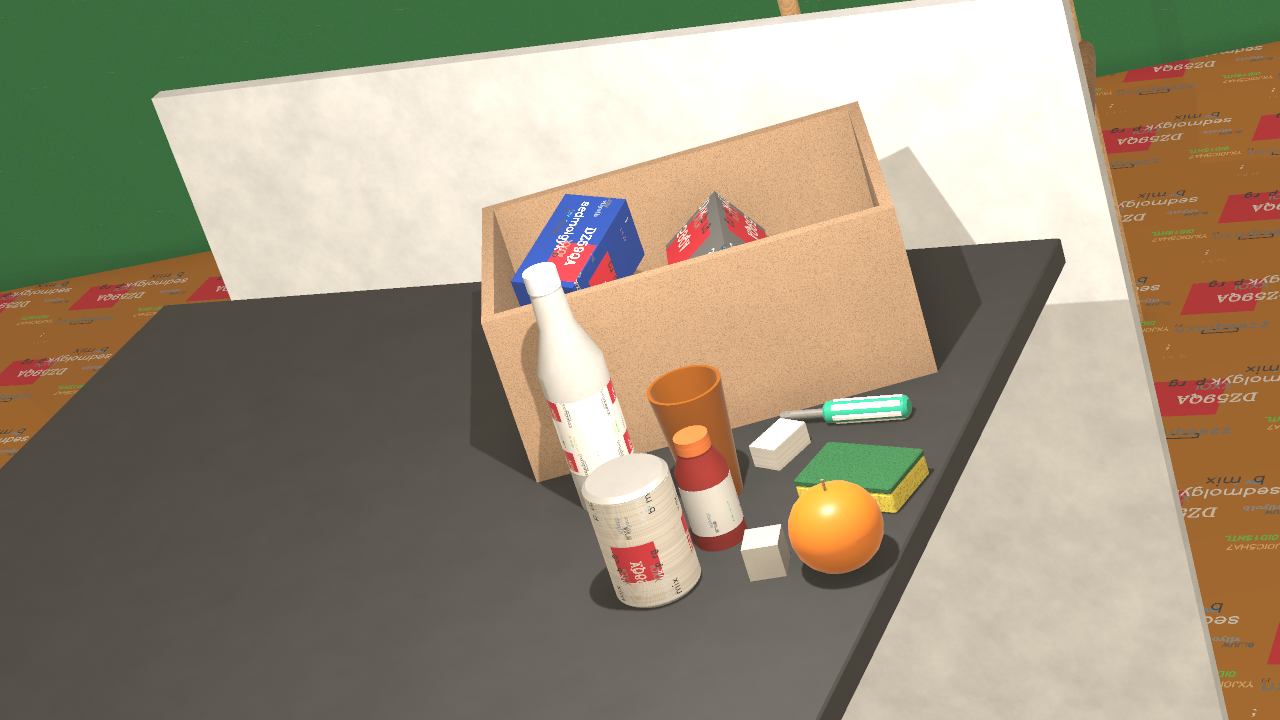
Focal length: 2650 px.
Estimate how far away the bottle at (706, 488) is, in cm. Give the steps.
Actual span ~ 11.1 cm
Edge pixels: (687, 427), (725, 549)
Apparent span = sqrt((725 - 687)**2 + (549 - 427)**2) = 128 px
Distance from the camera = focal length * actual span / apparent span = 2650 * 11.1 / 128 = 229.8 cm
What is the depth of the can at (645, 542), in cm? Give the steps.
Actual span ~ 12.7 cm
Edge pixels: (617, 457), (666, 603)
Apparent span = sqrt((666 - 617)**2 + (603 - 457)**2) = 154 px
Distance from the camera = focal length * actual span / apparent span = 2650 * 12.7 / 154 = 218.5 cm
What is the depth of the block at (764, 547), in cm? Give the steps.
Actual span ~ 4.3 cm
Edge pixels: (761, 527), (769, 578)
Apparent span = sqrt((769 - 761)**2 + (578 - 527)**2) = 52 px
Distance from the camera = focal length * actual span / apparent span = 2650 * 4.3 / 52 = 219.1 cm
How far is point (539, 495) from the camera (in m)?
2.411
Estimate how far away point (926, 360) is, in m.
2.398
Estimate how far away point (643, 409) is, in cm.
240.6
